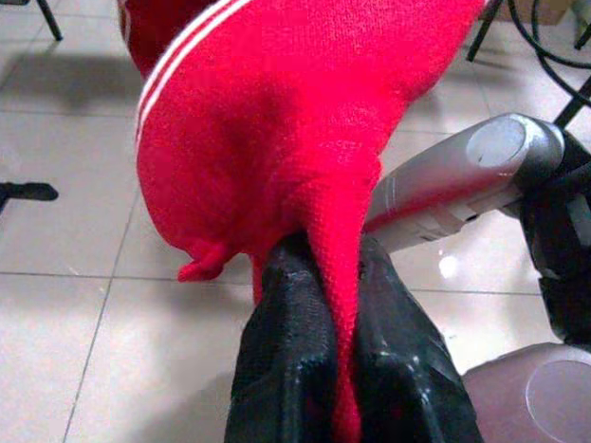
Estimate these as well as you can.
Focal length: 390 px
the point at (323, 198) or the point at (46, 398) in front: point at (323, 198)
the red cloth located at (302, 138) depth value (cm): 8.1
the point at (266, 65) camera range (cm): 8.8
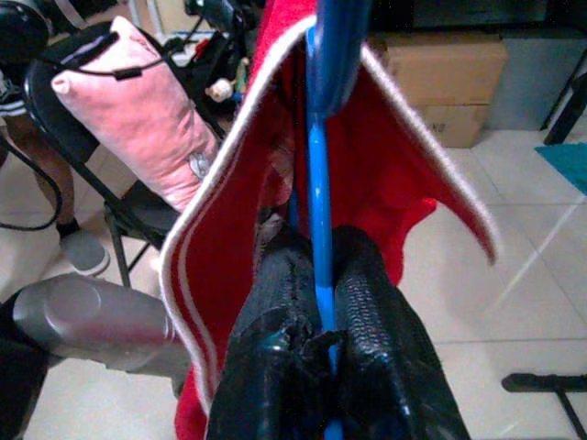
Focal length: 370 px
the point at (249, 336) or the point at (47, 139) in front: point at (249, 336)
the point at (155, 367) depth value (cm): 45.3
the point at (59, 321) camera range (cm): 35.3
